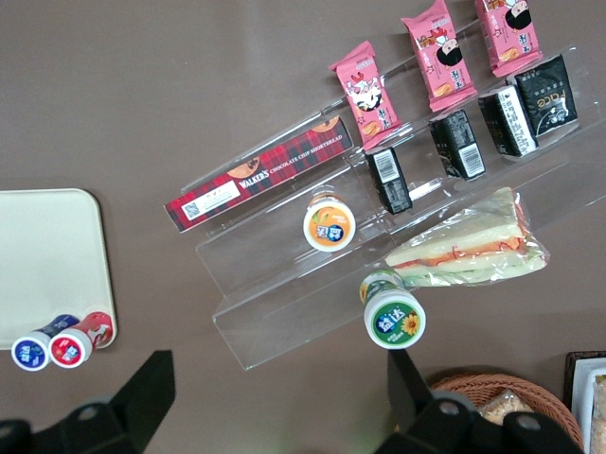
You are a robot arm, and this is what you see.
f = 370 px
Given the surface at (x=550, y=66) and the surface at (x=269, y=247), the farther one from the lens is the surface at (x=269, y=247).
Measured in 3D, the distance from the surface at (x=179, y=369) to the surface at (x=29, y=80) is 0.503 m.
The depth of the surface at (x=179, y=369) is 0.616 m.
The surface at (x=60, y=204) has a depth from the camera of 0.565 m.
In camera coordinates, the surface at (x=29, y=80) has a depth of 0.531 m.
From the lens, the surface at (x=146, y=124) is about 0.538 m away.
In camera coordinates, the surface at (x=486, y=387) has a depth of 0.536 m.
